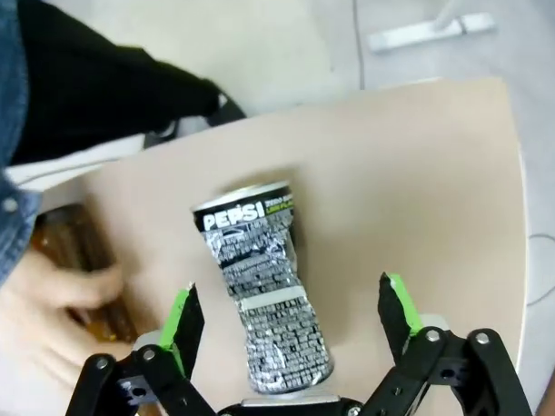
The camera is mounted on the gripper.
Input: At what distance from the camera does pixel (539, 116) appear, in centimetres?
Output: 82.5 centimetres
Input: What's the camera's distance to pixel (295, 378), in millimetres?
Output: 155 millimetres
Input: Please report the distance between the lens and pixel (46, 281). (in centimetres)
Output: 17.0 centimetres
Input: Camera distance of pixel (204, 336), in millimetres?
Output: 215 millimetres
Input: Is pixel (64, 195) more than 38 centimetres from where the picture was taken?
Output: No
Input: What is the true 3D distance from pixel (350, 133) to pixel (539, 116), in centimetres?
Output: 108.8 centimetres
